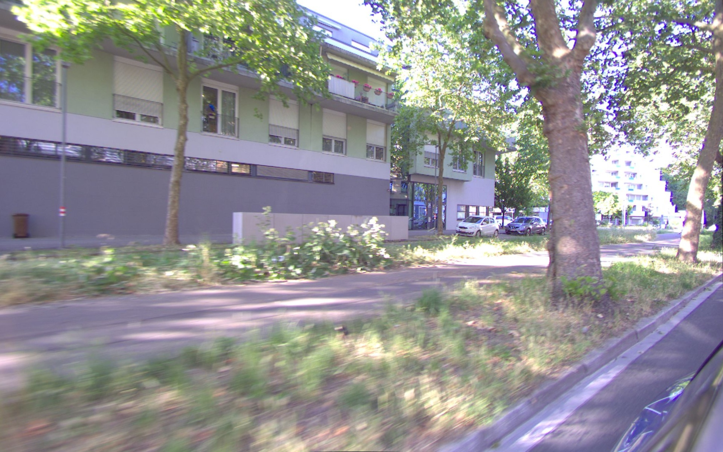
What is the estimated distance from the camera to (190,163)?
737 inches

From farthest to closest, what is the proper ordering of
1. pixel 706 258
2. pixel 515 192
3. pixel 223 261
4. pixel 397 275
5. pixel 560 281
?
1. pixel 515 192
2. pixel 706 258
3. pixel 397 275
4. pixel 223 261
5. pixel 560 281

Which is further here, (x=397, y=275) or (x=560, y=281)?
(x=397, y=275)

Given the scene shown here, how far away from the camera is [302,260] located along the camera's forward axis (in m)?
8.11

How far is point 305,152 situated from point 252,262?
16886 mm

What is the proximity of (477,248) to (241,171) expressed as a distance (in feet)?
51.0

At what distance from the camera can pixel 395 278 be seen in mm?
7253

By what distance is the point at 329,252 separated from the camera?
8.94 meters

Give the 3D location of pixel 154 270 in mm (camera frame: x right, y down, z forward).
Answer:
(-3344, 781, 6201)

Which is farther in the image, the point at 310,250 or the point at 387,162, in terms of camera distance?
the point at 387,162

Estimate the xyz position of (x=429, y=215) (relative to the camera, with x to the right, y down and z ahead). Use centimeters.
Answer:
(599, -48, 3098)

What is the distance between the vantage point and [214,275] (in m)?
6.36

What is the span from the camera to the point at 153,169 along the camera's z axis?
58.0ft

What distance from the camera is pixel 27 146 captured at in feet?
53.1

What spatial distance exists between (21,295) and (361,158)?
2240cm

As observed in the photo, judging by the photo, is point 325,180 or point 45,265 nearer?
point 45,265

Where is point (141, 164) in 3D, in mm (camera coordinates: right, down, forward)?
(-10029, -2553, 17439)

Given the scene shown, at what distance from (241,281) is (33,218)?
13964 millimetres

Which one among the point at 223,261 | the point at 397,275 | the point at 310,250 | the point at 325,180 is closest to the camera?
the point at 223,261

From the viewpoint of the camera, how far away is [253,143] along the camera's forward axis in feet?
68.6

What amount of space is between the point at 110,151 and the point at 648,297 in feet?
70.7

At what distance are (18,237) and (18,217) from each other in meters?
0.71

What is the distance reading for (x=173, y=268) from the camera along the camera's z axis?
6.44 meters
